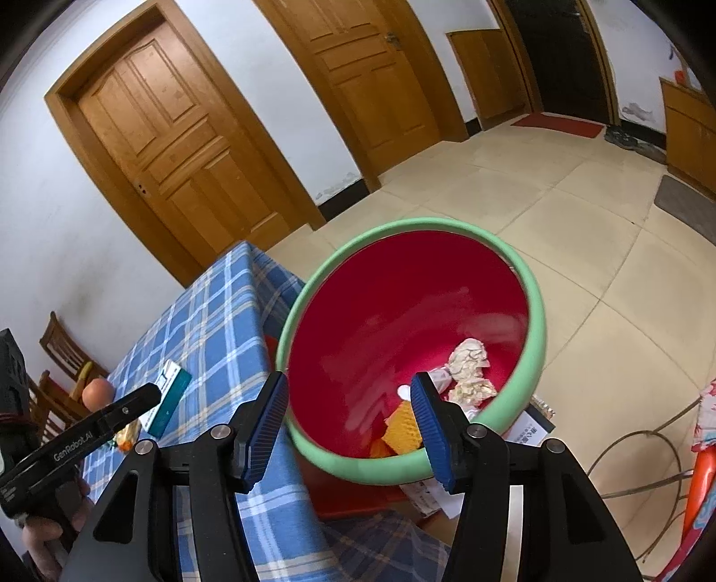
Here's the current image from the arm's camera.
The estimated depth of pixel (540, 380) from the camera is 568 millimetres.
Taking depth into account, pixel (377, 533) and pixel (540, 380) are 575 millimetres apart.
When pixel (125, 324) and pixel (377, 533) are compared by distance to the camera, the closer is pixel (377, 533).
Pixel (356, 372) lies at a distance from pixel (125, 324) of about 1885 millimetres.
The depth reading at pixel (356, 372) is 359 millimetres.
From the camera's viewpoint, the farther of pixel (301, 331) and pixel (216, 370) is pixel (301, 331).
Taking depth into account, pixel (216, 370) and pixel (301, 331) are 99 millimetres apart.
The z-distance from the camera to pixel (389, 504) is 281 millimetres.
